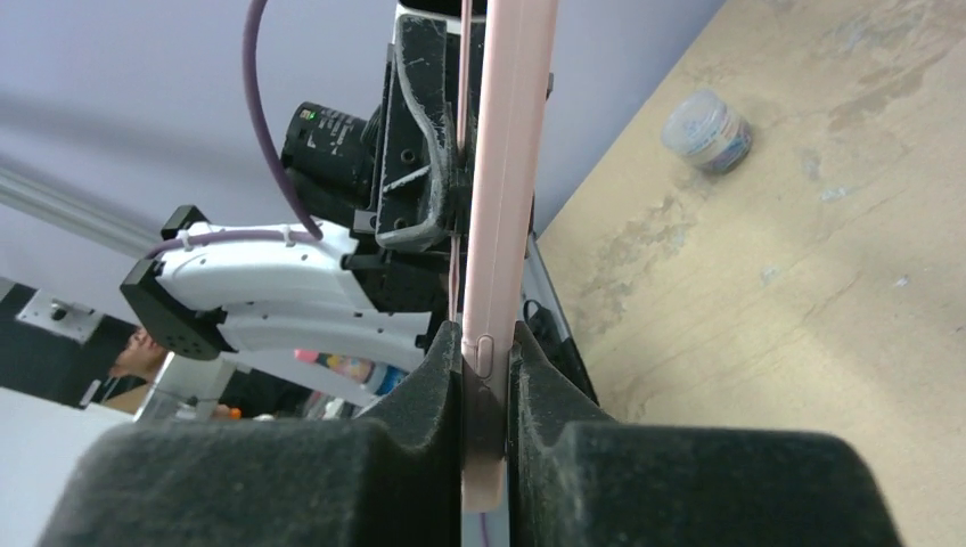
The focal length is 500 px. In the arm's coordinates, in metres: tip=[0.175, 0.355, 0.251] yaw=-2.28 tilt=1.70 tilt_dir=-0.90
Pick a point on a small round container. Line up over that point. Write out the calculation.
Small round container: at (705, 133)
Spot straight below the gripper: (895, 536)
Gap right in the image ~ 0.059 m (measured in the arm's xy plane; from this camera angle, the point appears left of the landing spot)
Gap up in the image ~ 0.295 m
Image right, in the arm's axes = (cos(yaw), sin(yaw)) = (cos(-2.28), sin(-2.28)) = (-0.651, -0.759)
Image up, in the arm's axes = (-sin(yaw), cos(yaw)) = (0.759, -0.651)
Move = gap right * image right + gap up * image up = 0.059 * (-0.651, -0.759) + 0.295 * (0.759, -0.651) = (0.185, -0.237) m
Goal = tip + move = (0.175, 0.355) + (0.185, -0.237) = (0.360, 0.118) m
Length of the move = sqrt(0.185**2 + (-0.237)**2) = 0.301 m
Already lined up (within 0.02 m)? 0.301 >= 0.02, so no
